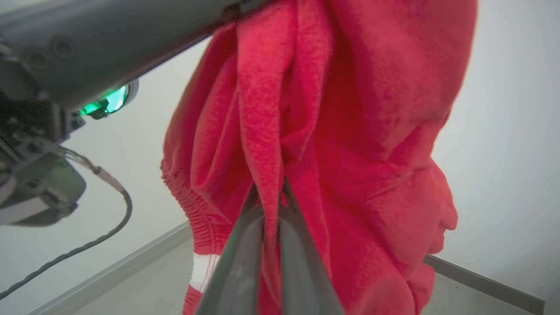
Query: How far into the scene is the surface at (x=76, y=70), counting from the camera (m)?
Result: 0.063 m
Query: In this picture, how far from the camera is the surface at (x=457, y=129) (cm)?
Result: 43.4 cm
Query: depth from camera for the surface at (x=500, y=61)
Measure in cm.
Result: 35.0 cm
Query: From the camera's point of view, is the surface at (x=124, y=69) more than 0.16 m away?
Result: No
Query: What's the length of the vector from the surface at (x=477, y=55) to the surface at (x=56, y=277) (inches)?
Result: 42.0 in
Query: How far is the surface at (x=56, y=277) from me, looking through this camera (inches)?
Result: 20.7 in
